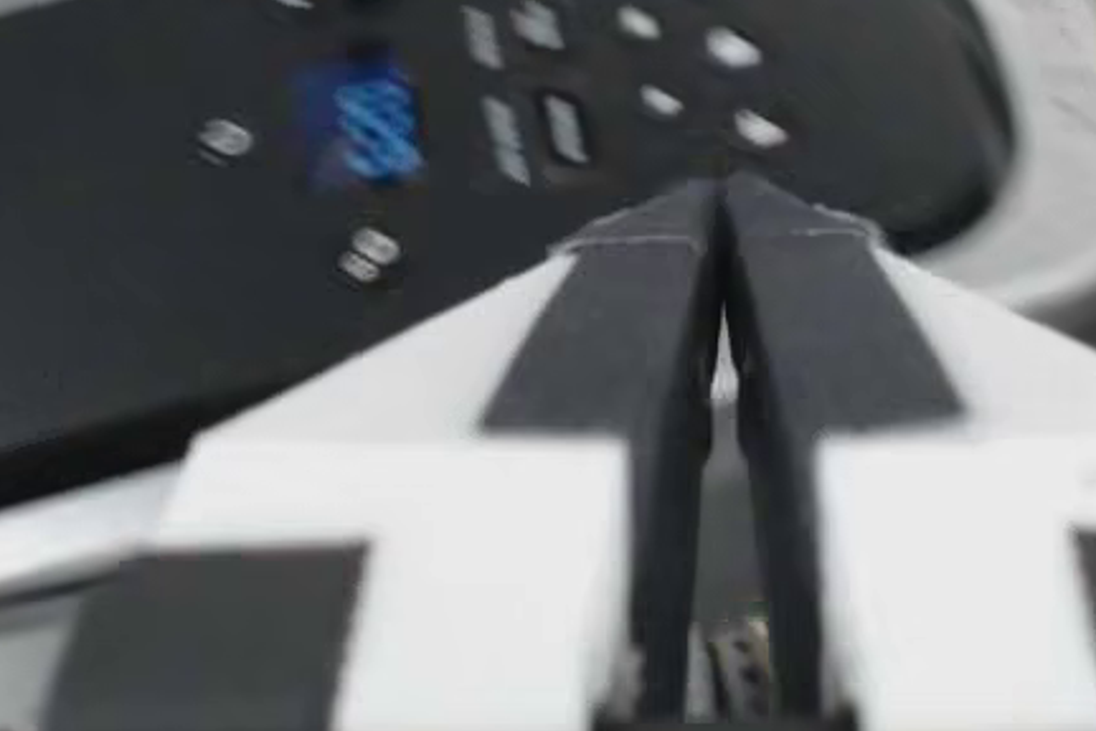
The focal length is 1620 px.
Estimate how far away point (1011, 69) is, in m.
0.264
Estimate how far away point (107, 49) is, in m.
0.260
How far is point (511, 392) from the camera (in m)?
0.075
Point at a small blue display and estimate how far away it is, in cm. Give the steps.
Location: (358, 102)
Edge pixels: (302, 127), (418, 110)
Span in the image = √((418 - 302)² + (127 - 110)²) = 117 px
Actual span ≈ 1.8 cm
Distance from the camera = focal length · actual span / span in the image = 1620 · 1.8 / 117 = 24.9 cm
